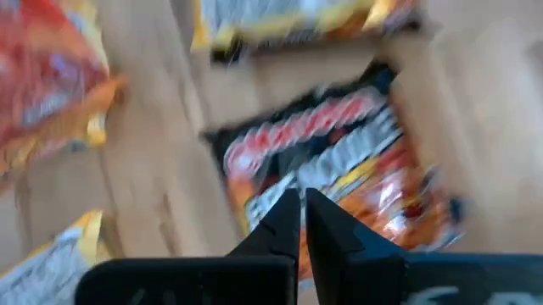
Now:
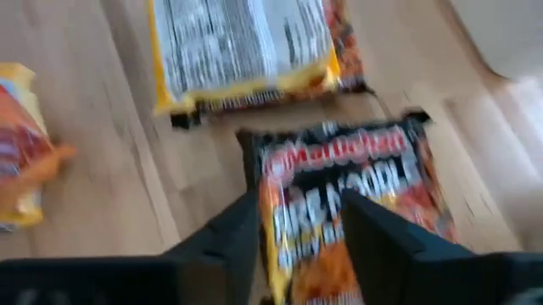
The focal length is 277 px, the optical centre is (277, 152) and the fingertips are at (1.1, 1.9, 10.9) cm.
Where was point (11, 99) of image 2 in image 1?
[77, 32]
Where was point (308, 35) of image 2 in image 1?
out of view
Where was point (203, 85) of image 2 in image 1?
[236, 19]
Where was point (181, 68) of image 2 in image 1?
[217, 1]
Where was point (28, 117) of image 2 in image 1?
[91, 49]
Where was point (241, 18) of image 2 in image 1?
out of view
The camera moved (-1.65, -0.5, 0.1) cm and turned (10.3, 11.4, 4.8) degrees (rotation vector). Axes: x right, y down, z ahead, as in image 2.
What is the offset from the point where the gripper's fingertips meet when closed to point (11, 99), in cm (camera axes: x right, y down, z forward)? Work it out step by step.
In image 1: (77, 32)
Lens distortion: small
With the camera's turn undone = (77, 32) rotated by (-10.3, -11.4, -4.8) degrees = (-15, 92)
Disparity in x = -15 - 11 = -26 px
Pixels from centre = -15 - 277 = -292 px
Depth = (focal length × move right - pixels from centre × move ahead) / disparity = (277 × (-1.65) - (-292) × 0.1) / (-26) = (-457.05 - (-29.2)) / (-26) = -427.85 / (-26) = 16.5 cm
Right of the camera ≈ -16.1 cm
Down from the camera ≈ -3.2 cm
Offset = (right, down, depth) - fingertips = (-16.1, -3.2, 16.5) - (1.1, 1.9, 10.9) = (-17.2, -5.1, 5.6) cm
Is that point where the fingertips would close? no
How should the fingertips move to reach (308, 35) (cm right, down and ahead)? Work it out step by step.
In image 1: out of view, so can't triangulate
Estimated depth ≈ 15.7 cm
Right of the camera = (x - centre x) × depth / focal length = (308 - 277) × 15.7 / 277 = 1.8 cm
Down from the camera = (y - centre y) × depth / focal length = (35 - 152) × 15.7 / 277 = -6.6 cm
Offset = (right, down, depth) - fingertips = (1.8, -6.6, 15.7) - (1.1, 1.9, 10.9) = (0.7, -8.5, 4.8) cm
Is that point where the fingertips would close? no
